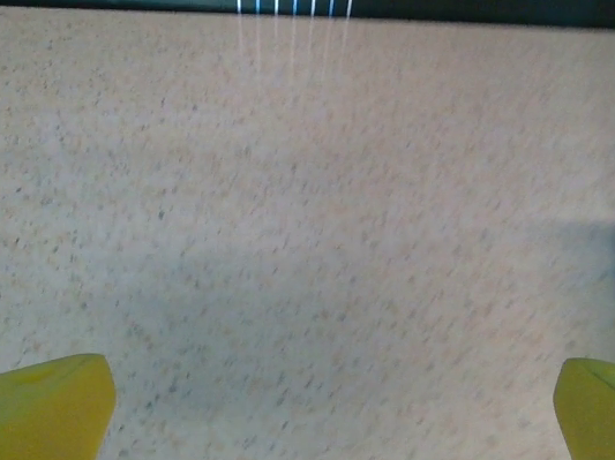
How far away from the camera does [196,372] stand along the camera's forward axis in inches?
9.08

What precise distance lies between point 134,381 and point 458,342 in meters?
0.172

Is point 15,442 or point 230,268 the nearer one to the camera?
point 15,442

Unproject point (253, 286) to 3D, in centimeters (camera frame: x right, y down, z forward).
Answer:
(-3.1, 3.2, 26.2)

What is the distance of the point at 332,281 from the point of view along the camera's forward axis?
26.6 cm

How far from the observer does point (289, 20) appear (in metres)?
0.436

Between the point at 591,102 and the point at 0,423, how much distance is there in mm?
470

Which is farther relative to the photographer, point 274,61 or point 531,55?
point 531,55

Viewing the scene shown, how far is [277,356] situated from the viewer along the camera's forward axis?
0.782 feet

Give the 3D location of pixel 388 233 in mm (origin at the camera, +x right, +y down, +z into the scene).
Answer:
(53, 2, 291)

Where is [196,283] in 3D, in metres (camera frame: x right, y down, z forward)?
(-0.063, 0.030, 0.260)

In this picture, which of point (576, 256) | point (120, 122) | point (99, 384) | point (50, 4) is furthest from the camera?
point (50, 4)

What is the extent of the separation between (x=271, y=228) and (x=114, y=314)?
0.333ft

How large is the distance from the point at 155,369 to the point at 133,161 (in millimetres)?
149

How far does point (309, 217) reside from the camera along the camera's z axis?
0.294 metres

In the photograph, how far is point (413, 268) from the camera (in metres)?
0.276

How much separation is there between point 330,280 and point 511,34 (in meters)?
0.362

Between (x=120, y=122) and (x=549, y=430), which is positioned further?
(x=120, y=122)

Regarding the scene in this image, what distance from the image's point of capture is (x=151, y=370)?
230mm

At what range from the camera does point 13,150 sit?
310mm

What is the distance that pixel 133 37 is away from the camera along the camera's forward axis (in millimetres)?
400

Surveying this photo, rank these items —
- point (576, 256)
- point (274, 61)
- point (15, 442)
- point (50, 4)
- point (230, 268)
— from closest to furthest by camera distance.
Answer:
point (15, 442) < point (230, 268) < point (576, 256) < point (274, 61) < point (50, 4)

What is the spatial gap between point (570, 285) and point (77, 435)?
0.282m
